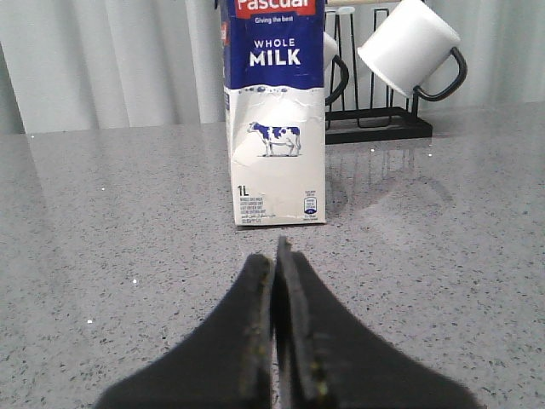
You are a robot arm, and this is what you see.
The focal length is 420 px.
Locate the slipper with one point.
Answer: No slipper visible
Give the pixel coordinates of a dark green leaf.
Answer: Dark green leaf not found
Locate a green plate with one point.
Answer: Not in the image
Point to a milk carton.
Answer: column 274, row 129
